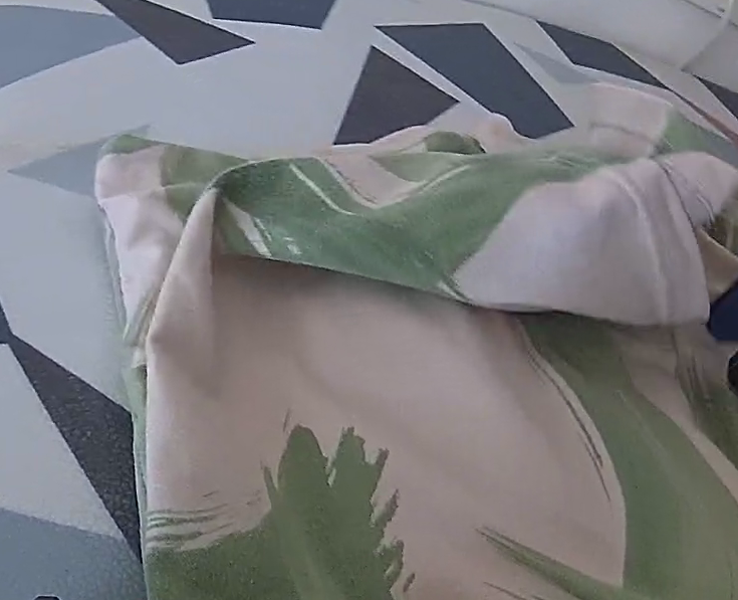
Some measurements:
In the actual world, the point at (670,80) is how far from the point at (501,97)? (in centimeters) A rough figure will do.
roughly 27cm
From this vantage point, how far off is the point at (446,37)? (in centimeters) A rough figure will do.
roughly 48cm
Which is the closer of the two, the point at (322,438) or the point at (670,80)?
the point at (322,438)
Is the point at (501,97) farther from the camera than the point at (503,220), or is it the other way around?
the point at (501,97)
